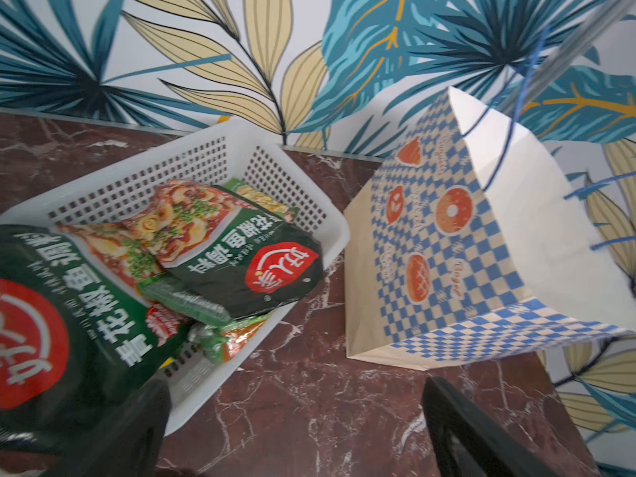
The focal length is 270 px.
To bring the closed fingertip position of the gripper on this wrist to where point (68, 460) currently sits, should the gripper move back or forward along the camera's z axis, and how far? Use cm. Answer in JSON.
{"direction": "back", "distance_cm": 3.9}

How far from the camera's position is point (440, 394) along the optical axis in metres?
0.088

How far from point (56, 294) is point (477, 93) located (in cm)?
84.2

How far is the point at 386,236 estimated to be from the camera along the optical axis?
0.407 m

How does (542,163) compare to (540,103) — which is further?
(540,103)

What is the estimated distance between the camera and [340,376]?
41.7 centimetres

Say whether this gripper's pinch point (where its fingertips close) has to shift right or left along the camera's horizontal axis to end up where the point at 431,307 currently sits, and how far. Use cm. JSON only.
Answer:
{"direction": "right", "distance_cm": 13.1}

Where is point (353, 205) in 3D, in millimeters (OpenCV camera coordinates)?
(68, -61, 533)

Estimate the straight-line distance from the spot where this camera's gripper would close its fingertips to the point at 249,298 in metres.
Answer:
0.182

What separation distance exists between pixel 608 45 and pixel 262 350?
0.852 m

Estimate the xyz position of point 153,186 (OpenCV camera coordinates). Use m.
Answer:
(-0.233, -0.069, 0.357)

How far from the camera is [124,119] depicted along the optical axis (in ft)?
1.553

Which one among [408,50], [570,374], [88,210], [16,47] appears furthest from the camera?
[570,374]

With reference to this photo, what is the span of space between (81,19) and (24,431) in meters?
0.469

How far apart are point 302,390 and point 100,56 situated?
0.563 m

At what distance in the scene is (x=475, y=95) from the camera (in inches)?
26.62

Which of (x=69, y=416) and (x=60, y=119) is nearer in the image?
(x=69, y=416)

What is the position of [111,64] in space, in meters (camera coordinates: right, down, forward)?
(-0.330, -0.261, 0.398)

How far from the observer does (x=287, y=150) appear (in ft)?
1.987

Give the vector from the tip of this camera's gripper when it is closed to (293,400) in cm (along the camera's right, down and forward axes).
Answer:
(-2.7, 16.2, 27.7)

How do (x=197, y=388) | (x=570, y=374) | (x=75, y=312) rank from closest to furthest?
(x=75, y=312), (x=197, y=388), (x=570, y=374)

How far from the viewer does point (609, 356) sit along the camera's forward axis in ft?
1.908

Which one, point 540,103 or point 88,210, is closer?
point 88,210

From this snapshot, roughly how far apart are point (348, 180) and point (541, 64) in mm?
494

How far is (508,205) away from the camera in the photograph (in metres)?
0.450

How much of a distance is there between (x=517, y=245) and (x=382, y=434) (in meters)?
0.332

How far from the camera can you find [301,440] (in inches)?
13.94
